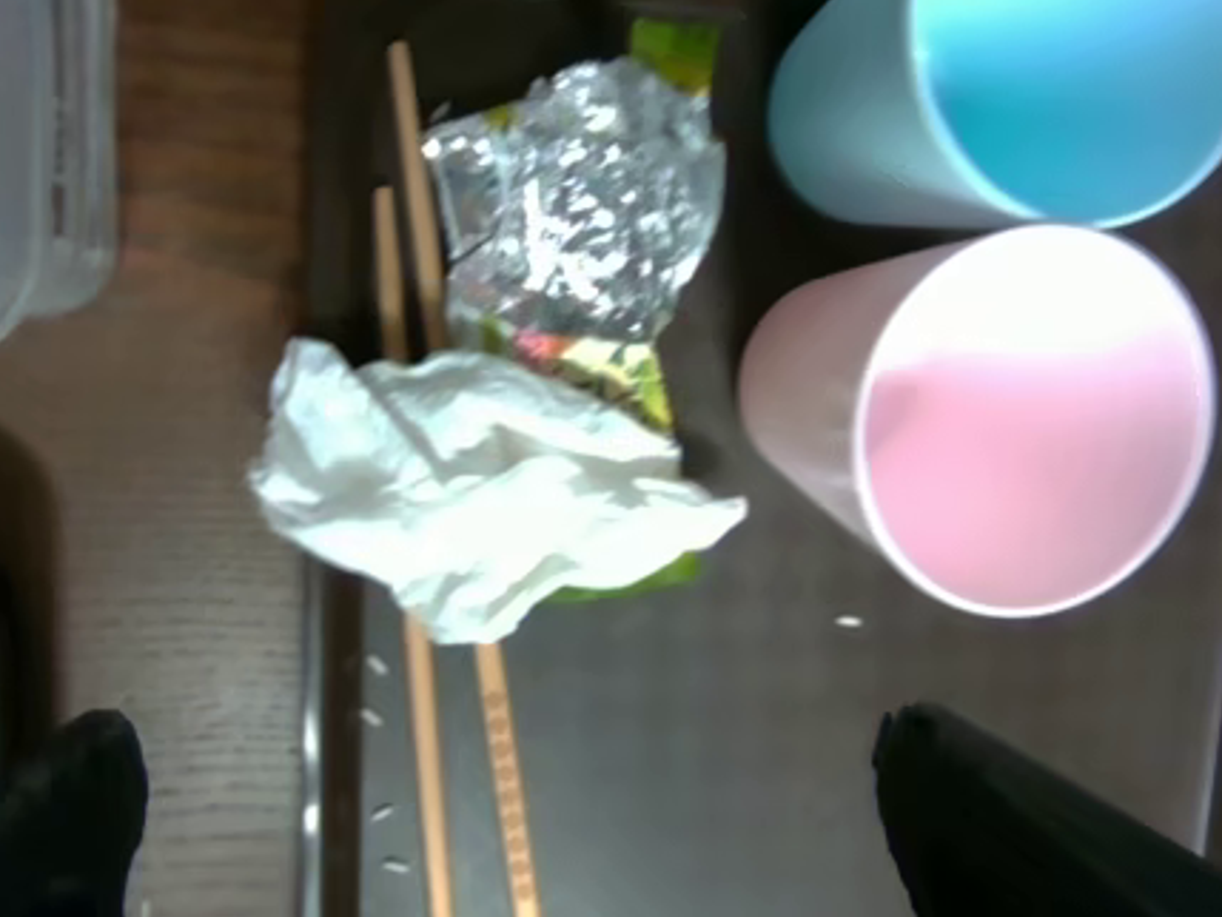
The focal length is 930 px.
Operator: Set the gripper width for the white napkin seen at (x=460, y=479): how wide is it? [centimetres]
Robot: Around 6.4 cm, I'd say.
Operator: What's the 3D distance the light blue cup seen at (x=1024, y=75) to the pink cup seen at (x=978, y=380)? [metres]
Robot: Best guess: 0.077 m.
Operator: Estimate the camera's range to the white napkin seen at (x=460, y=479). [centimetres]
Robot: It's roughly 20.9 cm from the lens.
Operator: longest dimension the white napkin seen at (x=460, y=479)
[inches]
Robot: It measures roughly 3.9 in.
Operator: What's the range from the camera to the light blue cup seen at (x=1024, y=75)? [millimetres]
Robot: Approximately 221 mm.
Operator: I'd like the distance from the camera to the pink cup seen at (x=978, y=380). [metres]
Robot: Maybe 0.211 m.
